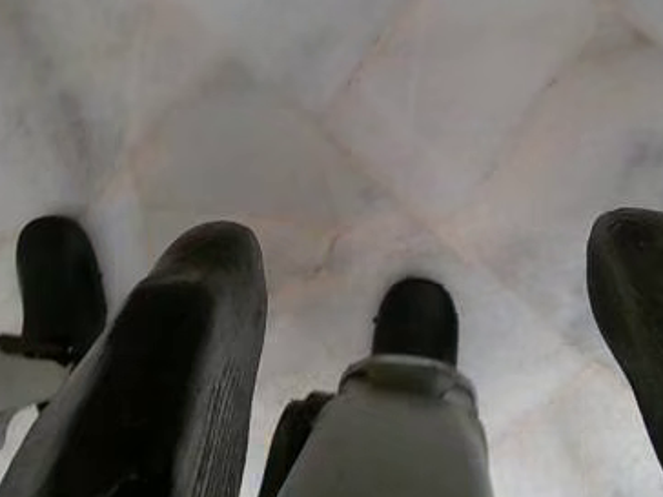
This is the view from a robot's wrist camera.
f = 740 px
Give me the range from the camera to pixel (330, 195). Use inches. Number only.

26.0

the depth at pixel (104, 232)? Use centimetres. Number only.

68.2

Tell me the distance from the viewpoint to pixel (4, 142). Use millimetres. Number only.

692

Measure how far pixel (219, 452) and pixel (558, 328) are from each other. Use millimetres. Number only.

602

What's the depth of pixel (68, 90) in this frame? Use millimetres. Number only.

685

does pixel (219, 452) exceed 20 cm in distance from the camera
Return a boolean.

false

